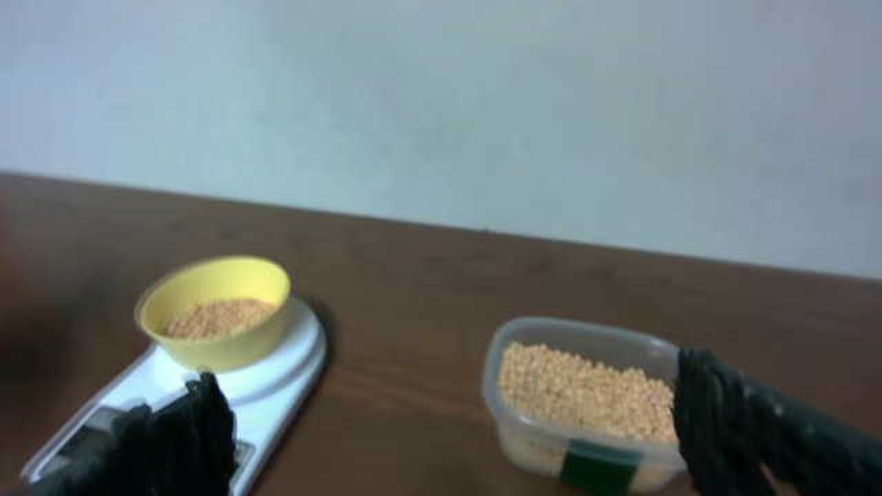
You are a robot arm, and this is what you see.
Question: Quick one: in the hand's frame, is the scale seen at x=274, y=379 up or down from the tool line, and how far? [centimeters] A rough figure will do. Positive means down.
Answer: 18

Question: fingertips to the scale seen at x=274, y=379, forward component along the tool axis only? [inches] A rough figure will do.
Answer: 8

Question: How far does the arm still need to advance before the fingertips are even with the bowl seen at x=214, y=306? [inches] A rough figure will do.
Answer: 11

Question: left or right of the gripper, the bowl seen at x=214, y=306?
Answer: left

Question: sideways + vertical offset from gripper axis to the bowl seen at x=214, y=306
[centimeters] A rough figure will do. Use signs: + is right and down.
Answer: (-21, 15)

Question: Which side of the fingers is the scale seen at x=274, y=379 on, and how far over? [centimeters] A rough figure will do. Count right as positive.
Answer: -13

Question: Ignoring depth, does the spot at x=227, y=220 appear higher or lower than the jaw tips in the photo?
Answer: higher

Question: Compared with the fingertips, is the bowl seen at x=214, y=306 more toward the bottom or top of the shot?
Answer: top

